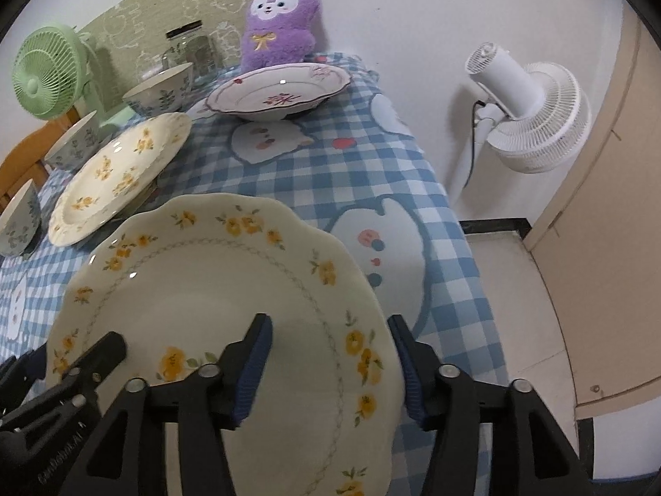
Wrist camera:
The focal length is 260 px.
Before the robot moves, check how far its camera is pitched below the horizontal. ~56°
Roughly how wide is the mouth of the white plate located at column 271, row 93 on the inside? ~16 centimetres
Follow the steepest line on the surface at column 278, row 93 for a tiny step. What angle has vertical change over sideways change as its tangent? ~3°
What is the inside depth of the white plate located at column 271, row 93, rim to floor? ~3 centimetres
